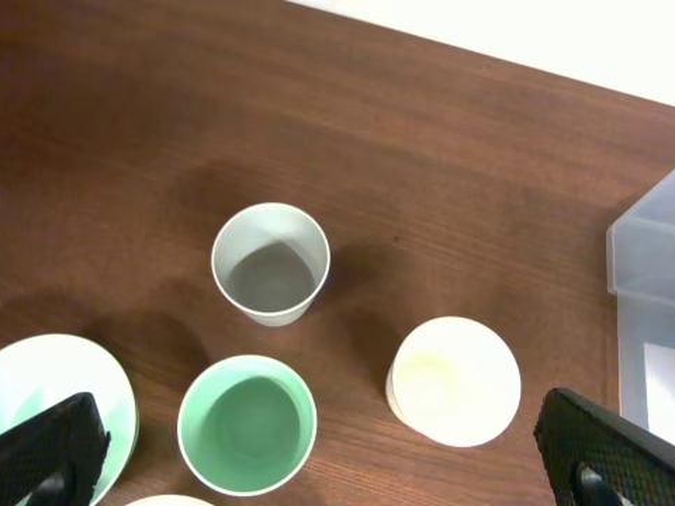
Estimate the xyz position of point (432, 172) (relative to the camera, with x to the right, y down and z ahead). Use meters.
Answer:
(0.089, -0.076, 0.430)

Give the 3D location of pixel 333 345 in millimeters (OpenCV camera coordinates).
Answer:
(-3, 73, 362)

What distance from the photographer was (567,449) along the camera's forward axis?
0.284 ft

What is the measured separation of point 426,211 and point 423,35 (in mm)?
213

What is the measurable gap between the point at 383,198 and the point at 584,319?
199 millimetres

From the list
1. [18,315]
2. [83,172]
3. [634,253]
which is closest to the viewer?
[18,315]

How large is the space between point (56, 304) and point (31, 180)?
0.121 meters

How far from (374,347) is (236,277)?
12.3cm

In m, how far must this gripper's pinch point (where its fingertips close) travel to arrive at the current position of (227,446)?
0.260

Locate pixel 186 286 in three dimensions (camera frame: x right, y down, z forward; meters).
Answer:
(-0.124, 0.027, 0.370)

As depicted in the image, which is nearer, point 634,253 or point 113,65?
point 634,253

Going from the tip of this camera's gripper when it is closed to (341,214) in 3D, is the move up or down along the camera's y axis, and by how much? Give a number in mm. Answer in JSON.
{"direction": "up", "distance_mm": 68}

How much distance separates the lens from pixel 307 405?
0.881 feet

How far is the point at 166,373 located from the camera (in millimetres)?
343

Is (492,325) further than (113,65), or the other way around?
(113,65)

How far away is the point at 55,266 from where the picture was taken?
0.367 meters

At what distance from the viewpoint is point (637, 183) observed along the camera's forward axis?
0.444m

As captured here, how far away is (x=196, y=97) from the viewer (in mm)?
441

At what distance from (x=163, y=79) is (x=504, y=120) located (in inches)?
13.43

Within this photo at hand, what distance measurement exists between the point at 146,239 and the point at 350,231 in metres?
0.174

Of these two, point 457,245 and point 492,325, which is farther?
point 457,245

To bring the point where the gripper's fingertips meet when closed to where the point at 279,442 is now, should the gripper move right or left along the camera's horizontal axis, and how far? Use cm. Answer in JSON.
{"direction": "left", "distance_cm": 3.9}

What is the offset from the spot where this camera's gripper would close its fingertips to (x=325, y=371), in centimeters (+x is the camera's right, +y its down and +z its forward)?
(-0.6, 5.8, 25.8)

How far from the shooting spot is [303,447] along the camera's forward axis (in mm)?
269

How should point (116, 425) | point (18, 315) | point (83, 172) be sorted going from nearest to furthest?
point (116, 425)
point (18, 315)
point (83, 172)

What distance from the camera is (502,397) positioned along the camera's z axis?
0.284m

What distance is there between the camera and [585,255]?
0.410 m
